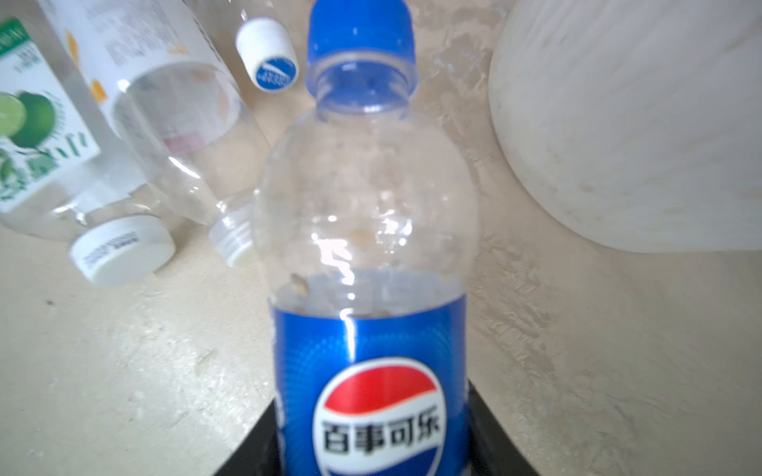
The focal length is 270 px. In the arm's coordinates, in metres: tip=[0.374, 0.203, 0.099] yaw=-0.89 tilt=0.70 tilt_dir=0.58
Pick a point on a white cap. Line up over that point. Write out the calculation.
White cap: pixel (125, 248)
Spot straight below the gripper: (378, 388)
Offset right in the picture ≈ -0.126 m
Offset up in the picture ≈ 0.052 m
Picture right, in the arm's axes = (cos(yaw), sin(yaw)) = (cos(-0.89), sin(-0.89)) = (0.629, -0.777)
Picture up, in the arm's axes = (-sin(yaw), cos(yaw)) = (0.777, 0.629)
Move = offset right × picture right + offset up × picture up = -0.126 × (0.629, -0.777) + 0.052 × (0.777, 0.629) = (-0.039, 0.131) m
New position = tip + move = (0.374, 0.203) + (-0.039, 0.131) = (0.335, 0.334) m
Length of the move = √((-0.039)² + 0.131²) = 0.137 m
Already lined up (within 0.02 m)? 0.137 ≥ 0.02, so no
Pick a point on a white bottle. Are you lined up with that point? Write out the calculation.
White bottle: pixel (141, 50)
Spot straight below the gripper: (378, 388)
Offset right in the picture ≈ -0.110 m
Offset up in the picture ≈ 0.133 m
Picture right, in the arm's axes = (cos(yaw), sin(yaw)) = (cos(-0.89), sin(-0.89)) = (0.629, -0.777)
Picture up, in the arm's axes = (-sin(yaw), cos(yaw)) = (0.777, 0.629)
Move = offset right × picture right + offset up × picture up = -0.110 × (0.629, -0.777) + 0.133 × (0.777, 0.629) = (0.034, 0.169) m
New position = tip + move = (0.374, 0.203) + (0.034, 0.169) = (0.408, 0.372) m
Length of the move = √(0.034² + 0.169²) = 0.172 m
Lined up (within 0.02 m)? 0.172 ≥ 0.02, so no
